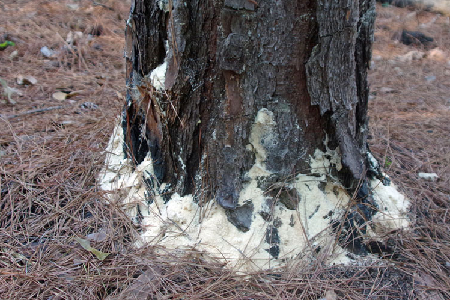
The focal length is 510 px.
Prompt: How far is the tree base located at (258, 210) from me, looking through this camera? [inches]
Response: 28.9

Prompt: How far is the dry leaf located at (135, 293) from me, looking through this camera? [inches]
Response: 26.5

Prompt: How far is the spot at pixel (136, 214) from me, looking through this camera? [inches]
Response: 30.5

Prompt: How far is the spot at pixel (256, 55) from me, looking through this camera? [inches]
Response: 26.7

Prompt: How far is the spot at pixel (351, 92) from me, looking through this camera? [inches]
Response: 28.2

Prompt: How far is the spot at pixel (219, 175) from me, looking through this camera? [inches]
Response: 28.9

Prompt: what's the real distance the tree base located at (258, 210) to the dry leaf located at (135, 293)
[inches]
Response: 8.0

